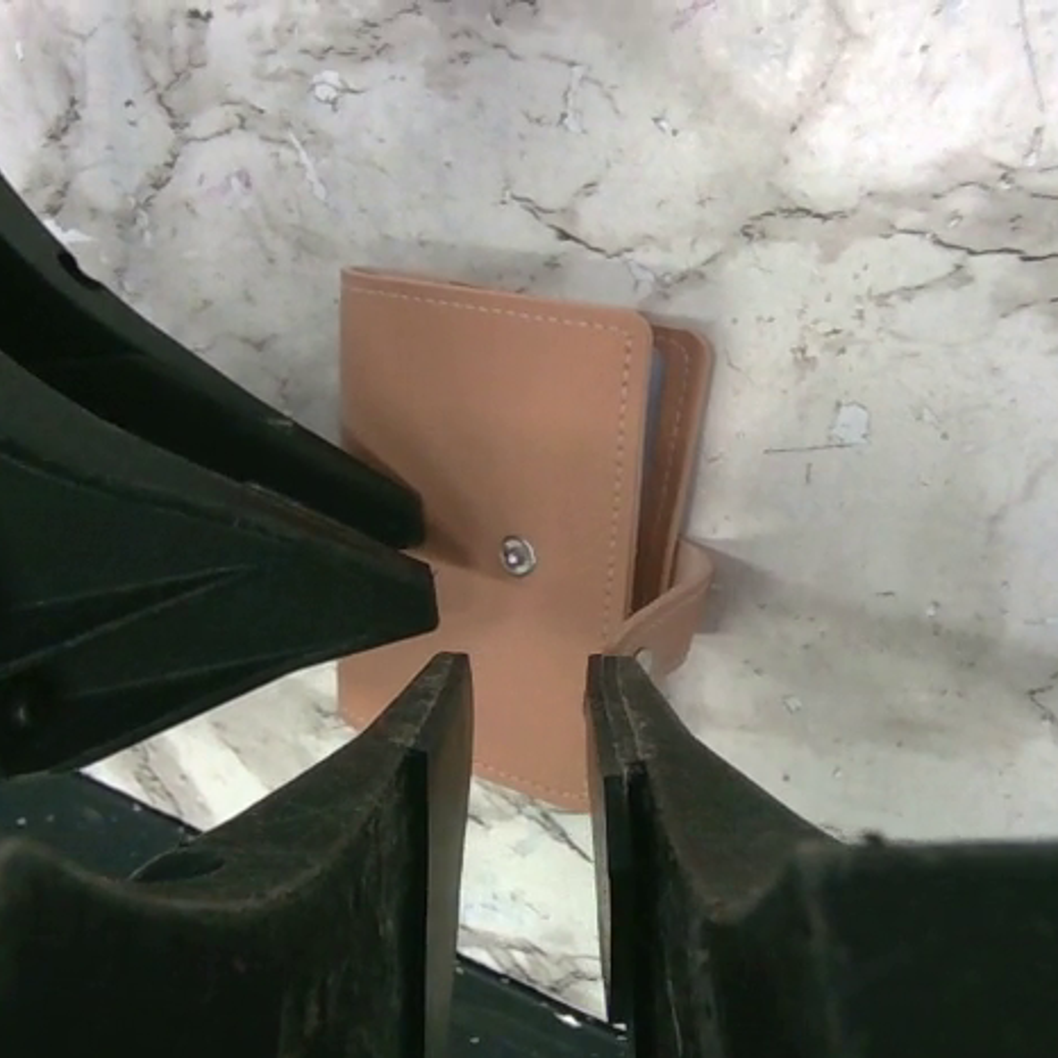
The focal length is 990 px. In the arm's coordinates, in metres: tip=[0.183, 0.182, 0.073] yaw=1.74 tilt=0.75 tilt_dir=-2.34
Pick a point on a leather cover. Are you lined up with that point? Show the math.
Leather cover: pixel (500, 380)
Spot straight below the gripper: (657, 583)
Error right in the picture: about -0.031 m
Error up in the picture: about 0.038 m
Picture right, in the arm's axes = (cos(yaw), sin(yaw)) = (cos(1.74), sin(1.74)) = (-0.168, 0.986)
Picture up, in the arm's axes = (-sin(yaw), cos(yaw)) = (-0.986, -0.168)
Move = error right * picture right + error up * picture up = -0.031 * (-0.168, 0.986) + 0.038 * (-0.986, -0.168) = (-0.032, -0.037) m
Goal = tip + move = (0.183, 0.182) + (-0.032, -0.037) = (0.151, 0.145) m
Distance to move = sqrt((-0.032)^2 + (-0.037)^2) = 0.049 m
Lined up (within 0.02 m)? 0.049 >= 0.02, so no
